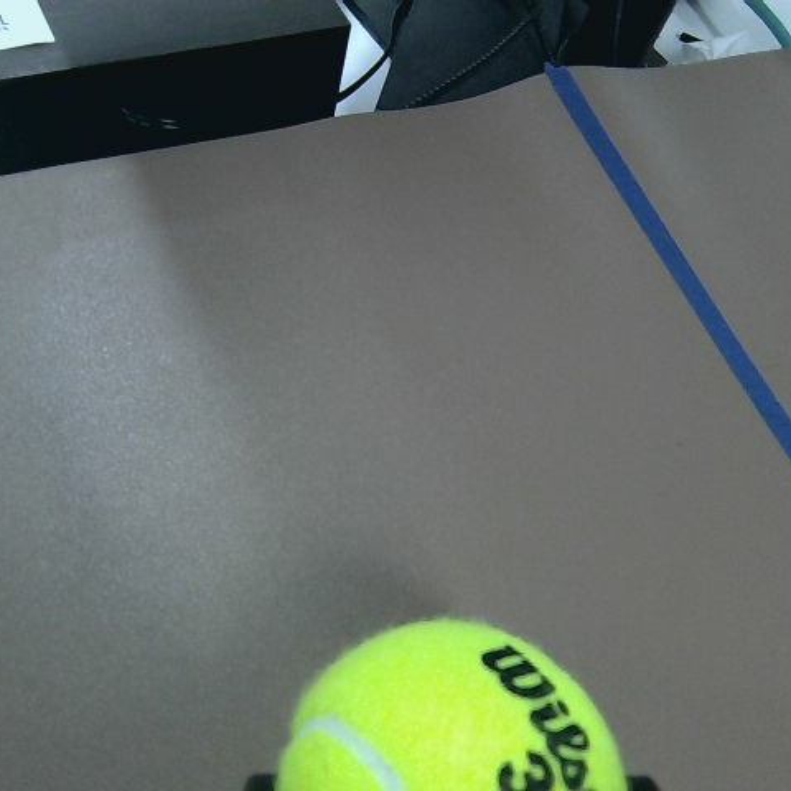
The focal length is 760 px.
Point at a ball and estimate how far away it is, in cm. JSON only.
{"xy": [444, 704], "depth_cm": 13.2}
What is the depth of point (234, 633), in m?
0.188
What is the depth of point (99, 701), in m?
0.175
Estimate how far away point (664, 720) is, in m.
0.199
